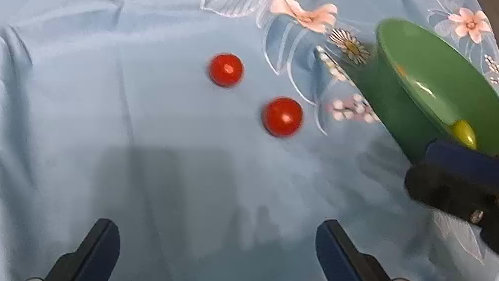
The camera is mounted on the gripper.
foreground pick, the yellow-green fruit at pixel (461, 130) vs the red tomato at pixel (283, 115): the red tomato
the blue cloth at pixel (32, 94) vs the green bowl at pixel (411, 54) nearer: the blue cloth
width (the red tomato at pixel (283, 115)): 3 cm
